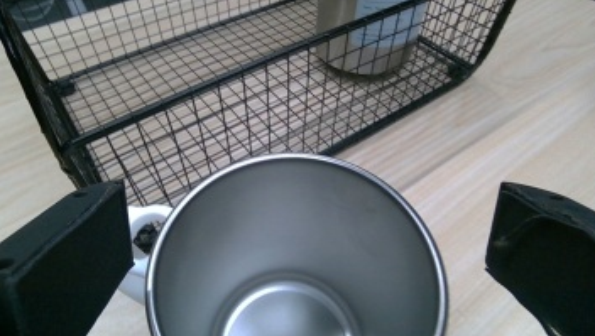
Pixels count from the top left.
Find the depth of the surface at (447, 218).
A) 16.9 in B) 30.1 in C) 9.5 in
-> C
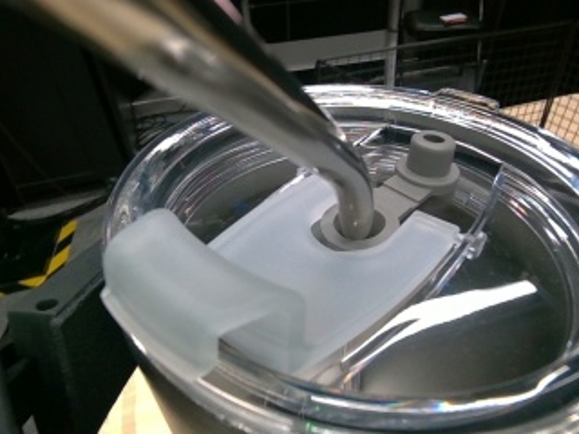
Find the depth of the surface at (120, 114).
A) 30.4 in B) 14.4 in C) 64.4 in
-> C
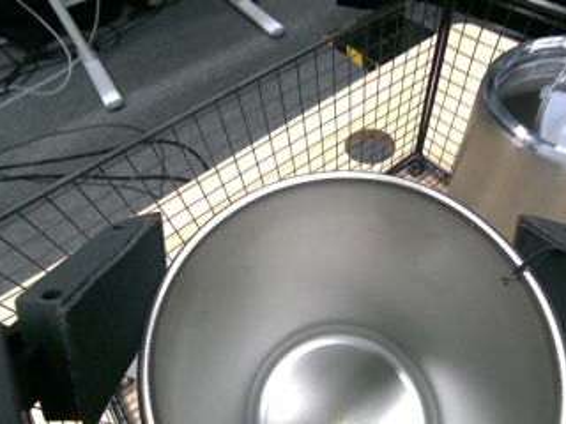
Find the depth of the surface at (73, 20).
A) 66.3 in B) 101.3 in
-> A
